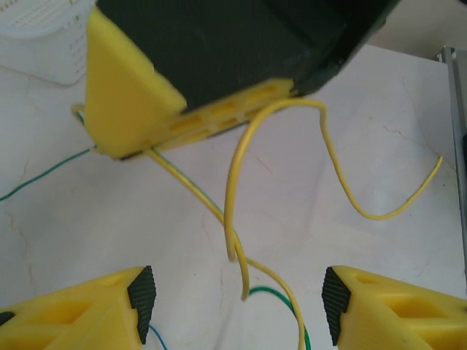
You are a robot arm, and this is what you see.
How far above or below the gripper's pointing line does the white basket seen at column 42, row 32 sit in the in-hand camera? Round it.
Target offset 8 cm up.
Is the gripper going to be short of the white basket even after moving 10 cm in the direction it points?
yes
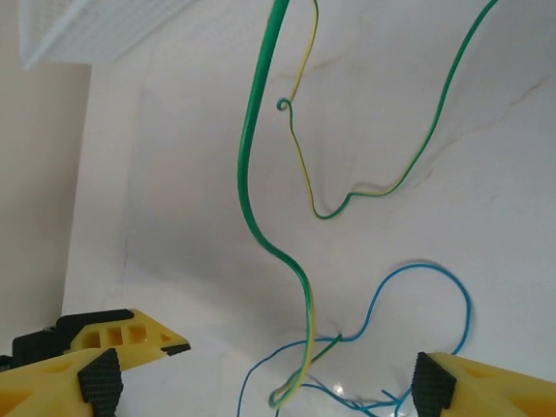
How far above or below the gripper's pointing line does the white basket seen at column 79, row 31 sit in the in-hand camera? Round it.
Target offset 8 cm up.
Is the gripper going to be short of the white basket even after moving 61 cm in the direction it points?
no
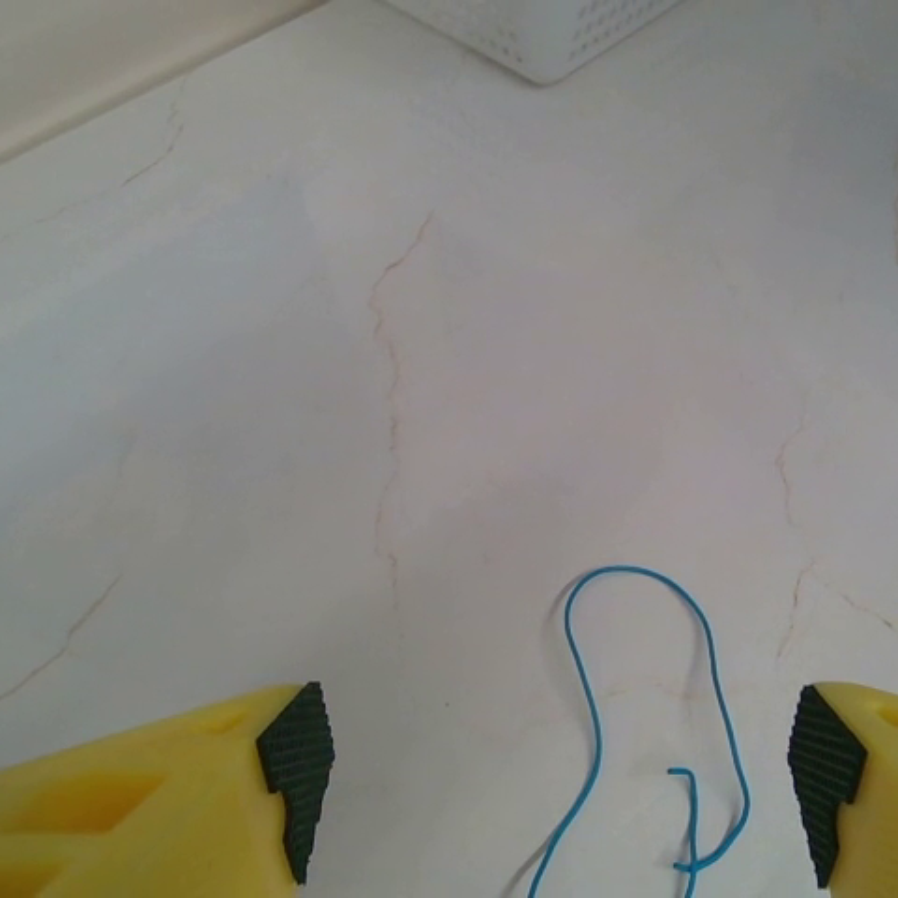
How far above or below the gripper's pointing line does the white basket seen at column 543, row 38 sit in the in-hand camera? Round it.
Target offset 10 cm up.
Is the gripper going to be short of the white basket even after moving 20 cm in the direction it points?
yes
